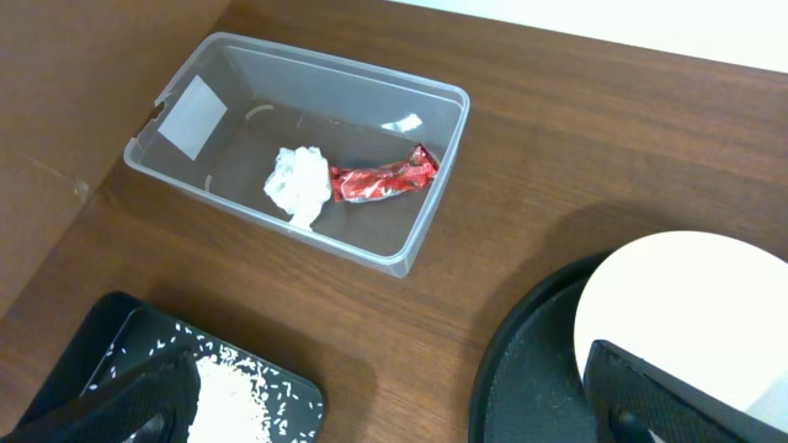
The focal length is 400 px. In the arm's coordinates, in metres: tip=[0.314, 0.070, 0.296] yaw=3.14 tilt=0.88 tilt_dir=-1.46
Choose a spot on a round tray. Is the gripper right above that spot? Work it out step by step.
Round tray: pixel (530, 406)
Spot straight below the gripper: (436, 389)
Error right in the picture ≈ 0.082 m
Error up in the picture ≈ -0.013 m
Picture right, in the arm's axes = (cos(yaw), sin(yaw)) = (cos(3.14), sin(3.14)) = (-1.000, 0.002)
Picture up, in the arm's axes = (-sin(yaw), cos(yaw)) = (-0.002, -1.000)
Move = error right · picture right + error up · picture up = 0.082 · (-1.000, 0.002) + (-0.013) · (-0.002, -1.000) = (-0.082, 0.013) m
Target = tip + move = (0.314, 0.070) + (-0.082, 0.013) = (0.232, 0.083) m
Distance to move = √((-0.082)² + 0.013²) = 0.083 m
Lined up (within 0.02 m)? 0.083 ≥ 0.02, so no
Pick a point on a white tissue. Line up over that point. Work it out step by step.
White tissue: pixel (297, 188)
Spot straight below the gripper: (436, 389)
Error right in the picture ≈ -0.142 m
Error up in the picture ≈ 0.200 m
Picture right, in the arm's axes = (cos(yaw), sin(yaw)) = (cos(3.14), sin(3.14)) = (-1.000, 0.002)
Picture up, in the arm's axes = (-sin(yaw), cos(yaw)) = (-0.002, -1.000)
Move = error right · picture right + error up · picture up = -0.142 · (-1.000, 0.002) + 0.200 · (-0.002, -1.000) = (0.142, -0.200) m
Target = tip + move = (0.314, 0.070) + (0.142, -0.200) = (0.456, -0.130) m
Distance to move = √(0.142² + (-0.200)²) = 0.245 m
Lined up already (within 0.02 m)? 0.245 ≥ 0.02, so no
